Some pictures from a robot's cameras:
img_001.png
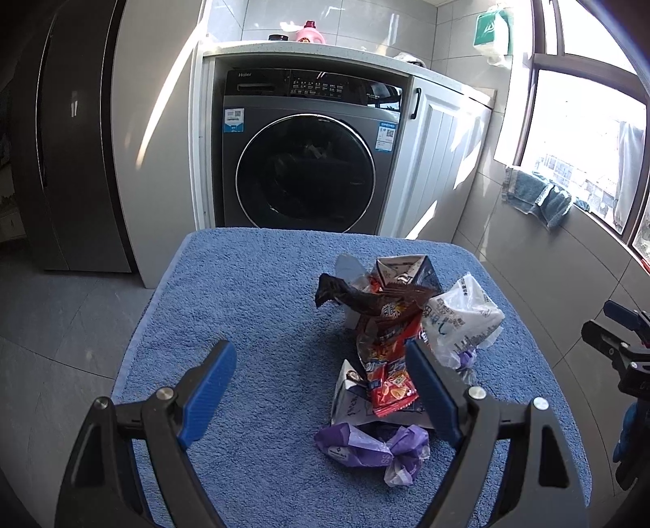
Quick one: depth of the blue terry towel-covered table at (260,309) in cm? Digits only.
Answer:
30.0
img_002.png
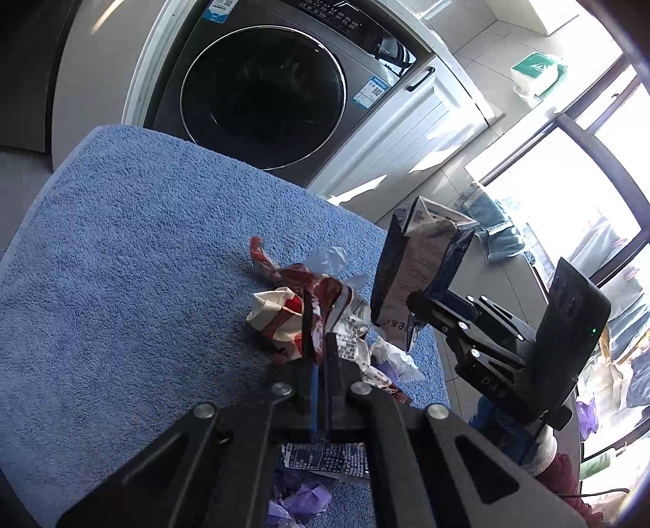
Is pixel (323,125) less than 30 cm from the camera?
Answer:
no
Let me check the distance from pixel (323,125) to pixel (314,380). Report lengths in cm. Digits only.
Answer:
74.8
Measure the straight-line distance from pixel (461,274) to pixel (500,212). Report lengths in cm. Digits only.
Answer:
26.2
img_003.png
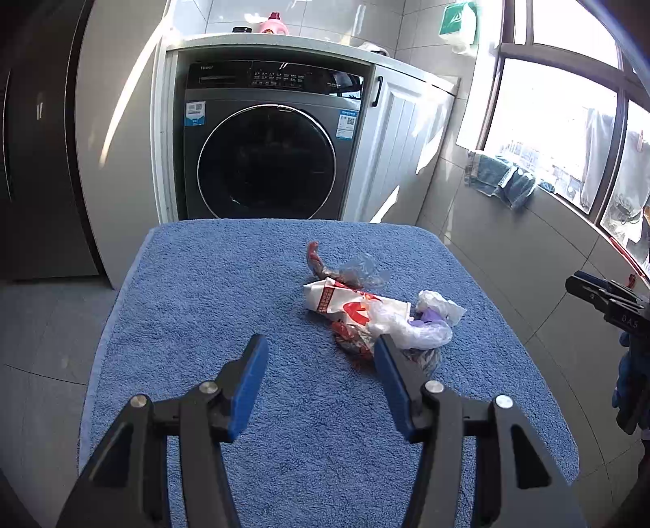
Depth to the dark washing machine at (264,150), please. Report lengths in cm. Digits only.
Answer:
72.2
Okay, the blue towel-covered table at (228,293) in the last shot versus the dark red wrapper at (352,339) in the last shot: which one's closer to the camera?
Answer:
dark red wrapper
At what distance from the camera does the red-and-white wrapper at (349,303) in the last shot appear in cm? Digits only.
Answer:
28.5
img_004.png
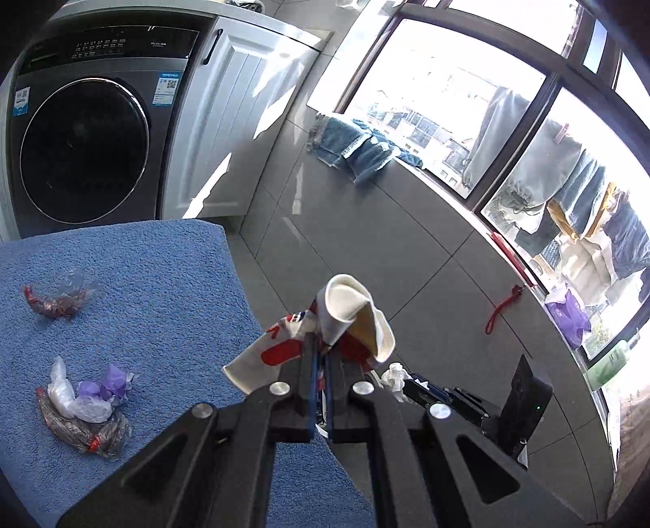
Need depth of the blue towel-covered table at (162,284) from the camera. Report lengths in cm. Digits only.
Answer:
29.6
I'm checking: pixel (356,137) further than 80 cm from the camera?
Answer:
no
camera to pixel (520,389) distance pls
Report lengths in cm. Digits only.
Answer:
16.8
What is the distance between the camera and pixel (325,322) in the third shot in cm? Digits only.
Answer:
28.9
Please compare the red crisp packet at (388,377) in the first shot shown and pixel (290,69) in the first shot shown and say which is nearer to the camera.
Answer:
red crisp packet at (388,377) in the first shot shown
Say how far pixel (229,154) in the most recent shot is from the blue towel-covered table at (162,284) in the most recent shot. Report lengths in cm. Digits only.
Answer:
70.1
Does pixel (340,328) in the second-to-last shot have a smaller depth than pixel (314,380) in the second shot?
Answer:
no
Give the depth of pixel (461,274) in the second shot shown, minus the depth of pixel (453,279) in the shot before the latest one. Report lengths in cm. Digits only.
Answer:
35.7
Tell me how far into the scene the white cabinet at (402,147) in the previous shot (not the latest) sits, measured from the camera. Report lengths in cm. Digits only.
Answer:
87.9
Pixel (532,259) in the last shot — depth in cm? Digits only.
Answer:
69.9
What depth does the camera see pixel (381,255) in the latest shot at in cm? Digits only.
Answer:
64.7
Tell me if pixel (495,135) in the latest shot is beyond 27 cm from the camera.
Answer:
yes
